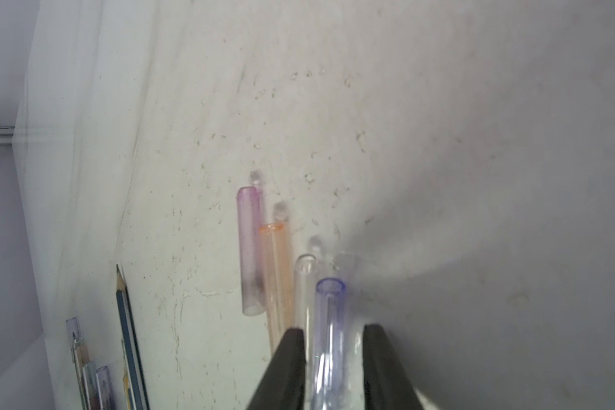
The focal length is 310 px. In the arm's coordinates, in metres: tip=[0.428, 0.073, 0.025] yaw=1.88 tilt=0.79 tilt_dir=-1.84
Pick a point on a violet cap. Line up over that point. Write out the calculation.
Violet cap: at (325, 381)
Where the gripper would land: (350, 330)
Gap right in the picture ≈ -0.008 m
Gap up in the picture ≈ -0.018 m
Picture right, in the arm's axes = (cos(yaw), sin(yaw)) = (cos(1.88), sin(1.88)) = (-0.304, 0.953)
Picture up, in the arm's axes = (-sin(yaw), cos(yaw)) = (-0.953, -0.304)
Move = gap right · picture right + gap up · picture up = -0.008 · (-0.304, 0.953) + (-0.018) · (-0.953, -0.304) = (0.020, -0.002) m
Goal = tip + move = (0.428, 0.073) + (0.020, -0.002) = (0.448, 0.071) m
Distance to move = √(0.020² + (-0.002)²) = 0.02010 m
Lined up before moving (within 0.02 m)? 0.02010 ≥ 0.02, so no
